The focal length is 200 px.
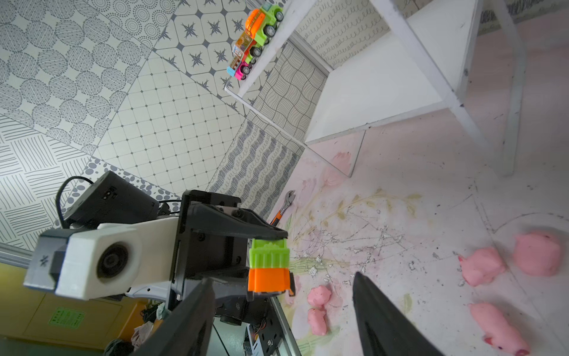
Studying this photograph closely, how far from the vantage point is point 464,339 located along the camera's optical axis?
23.9 centimetres

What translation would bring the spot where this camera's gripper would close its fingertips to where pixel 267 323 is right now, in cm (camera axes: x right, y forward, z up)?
(-3.7, 42.1, -31.1)

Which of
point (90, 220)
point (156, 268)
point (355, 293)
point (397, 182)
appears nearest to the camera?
point (355, 293)

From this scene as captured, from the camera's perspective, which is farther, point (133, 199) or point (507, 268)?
point (507, 268)

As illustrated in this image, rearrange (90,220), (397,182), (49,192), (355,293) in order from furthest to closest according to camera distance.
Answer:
(49,192) > (397,182) > (90,220) > (355,293)

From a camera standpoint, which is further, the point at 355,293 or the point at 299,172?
the point at 299,172

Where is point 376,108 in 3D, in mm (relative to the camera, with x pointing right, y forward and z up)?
(143, 301, 92)

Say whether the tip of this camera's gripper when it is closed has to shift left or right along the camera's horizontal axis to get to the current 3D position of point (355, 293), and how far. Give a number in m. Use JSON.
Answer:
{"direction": "right", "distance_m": 0.034}

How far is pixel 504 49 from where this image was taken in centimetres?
34.7

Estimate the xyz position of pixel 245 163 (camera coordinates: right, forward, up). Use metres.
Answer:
(-0.142, 0.776, 0.039)

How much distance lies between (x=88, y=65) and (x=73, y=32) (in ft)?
0.255

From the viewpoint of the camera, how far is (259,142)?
78.1 cm

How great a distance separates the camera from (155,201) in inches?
8.94

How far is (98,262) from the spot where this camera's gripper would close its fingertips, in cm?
10.4

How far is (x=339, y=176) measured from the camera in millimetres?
560

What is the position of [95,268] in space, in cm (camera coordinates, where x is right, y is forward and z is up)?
(-10.2, 10.8, -4.8)

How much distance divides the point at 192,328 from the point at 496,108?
1.554ft

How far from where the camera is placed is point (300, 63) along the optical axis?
0.788 metres

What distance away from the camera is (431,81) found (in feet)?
0.648

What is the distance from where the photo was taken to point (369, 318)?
79 millimetres

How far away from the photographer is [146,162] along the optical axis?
2.150ft

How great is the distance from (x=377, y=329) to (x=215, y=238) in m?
0.151

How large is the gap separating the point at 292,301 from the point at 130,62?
2.559 feet

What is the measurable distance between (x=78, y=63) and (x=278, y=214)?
2.360ft

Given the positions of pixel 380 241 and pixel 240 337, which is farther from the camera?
pixel 240 337

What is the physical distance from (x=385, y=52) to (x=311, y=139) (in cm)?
19.2

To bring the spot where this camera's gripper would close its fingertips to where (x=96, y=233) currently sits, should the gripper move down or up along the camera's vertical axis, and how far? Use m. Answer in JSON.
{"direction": "up", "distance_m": 0.019}
